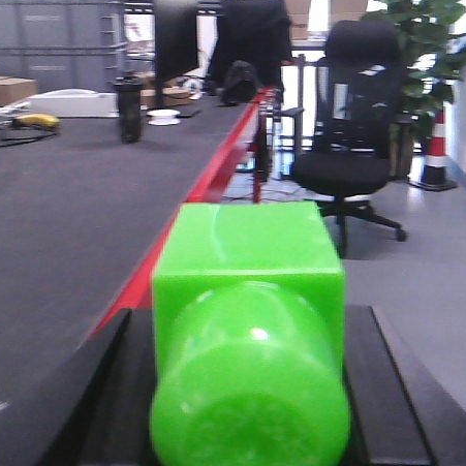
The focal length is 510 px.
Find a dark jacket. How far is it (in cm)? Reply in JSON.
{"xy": [253, 37], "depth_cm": 239.9}
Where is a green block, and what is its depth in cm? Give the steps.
Location: (248, 249)
Endpoints: (154, 333), (343, 333)
Size in the image = 343 - 154 = 189 px
True size: about 3.4 cm
Depth = focal length * true size / size in the image = 510 * 3.4 / 189 = 9.2 cm
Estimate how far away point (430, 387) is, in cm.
9.1
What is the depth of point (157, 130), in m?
1.65
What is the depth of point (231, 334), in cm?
7.9
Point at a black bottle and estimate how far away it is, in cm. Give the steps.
Location: (130, 107)
Endpoints: (126, 74), (135, 142)
Size in the image = sqrt((135 - 126)^2 + (142 - 74)^2) = 69 px
True size: about 19.4 cm
Depth = focal length * true size / size in the image = 510 * 19.4 / 69 = 143.4 cm
